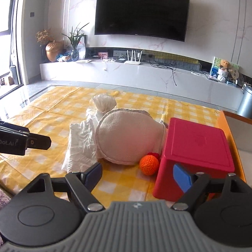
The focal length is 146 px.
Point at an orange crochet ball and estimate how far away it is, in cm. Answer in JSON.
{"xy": [149, 165], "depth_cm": 27.9}
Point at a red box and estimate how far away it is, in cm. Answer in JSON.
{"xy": [195, 147], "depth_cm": 21.5}
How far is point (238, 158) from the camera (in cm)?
20.4
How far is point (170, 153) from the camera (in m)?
0.203
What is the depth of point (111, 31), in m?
1.571
